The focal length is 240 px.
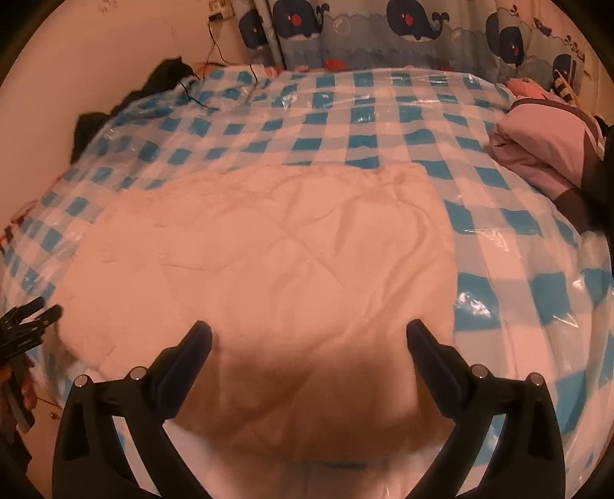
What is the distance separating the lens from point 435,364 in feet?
0.255

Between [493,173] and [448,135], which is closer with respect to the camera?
[493,173]

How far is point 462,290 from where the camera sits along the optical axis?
0.169m

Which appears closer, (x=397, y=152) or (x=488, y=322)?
(x=488, y=322)

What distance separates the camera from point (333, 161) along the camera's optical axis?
35.5 cm

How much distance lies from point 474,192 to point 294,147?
324 mm

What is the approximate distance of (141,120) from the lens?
49.6 centimetres

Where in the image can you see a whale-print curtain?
(422, 34)

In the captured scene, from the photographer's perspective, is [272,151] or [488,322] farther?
[272,151]

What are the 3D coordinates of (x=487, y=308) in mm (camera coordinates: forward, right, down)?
(151, 151, 43)

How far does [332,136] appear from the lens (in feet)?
1.404

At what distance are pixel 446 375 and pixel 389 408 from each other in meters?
0.039

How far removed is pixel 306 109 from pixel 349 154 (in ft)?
0.890

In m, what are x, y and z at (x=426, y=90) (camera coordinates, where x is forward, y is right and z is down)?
(0.456, 0.323, -0.447)

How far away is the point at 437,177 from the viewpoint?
0.909 ft

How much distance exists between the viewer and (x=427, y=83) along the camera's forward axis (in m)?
0.466

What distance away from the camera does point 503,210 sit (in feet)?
0.706

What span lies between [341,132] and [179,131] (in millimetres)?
449
